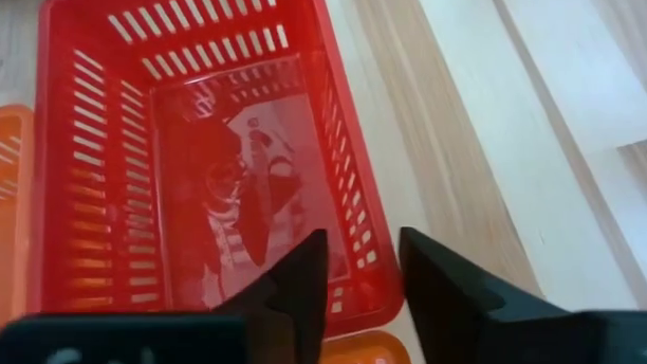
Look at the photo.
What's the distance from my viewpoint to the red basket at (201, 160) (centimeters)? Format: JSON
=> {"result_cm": 17.5}
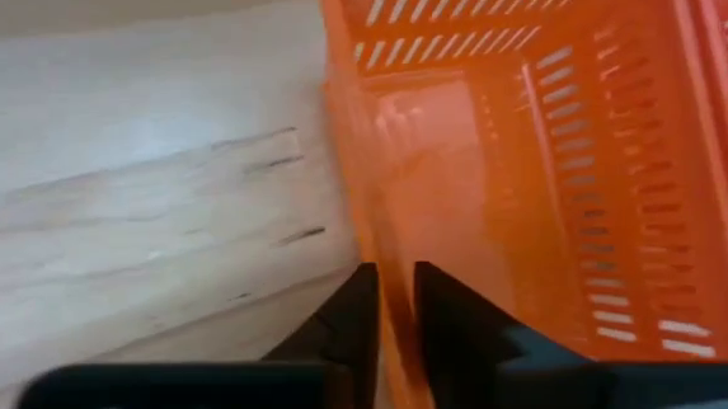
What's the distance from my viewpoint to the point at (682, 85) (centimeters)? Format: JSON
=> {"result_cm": 13.6}
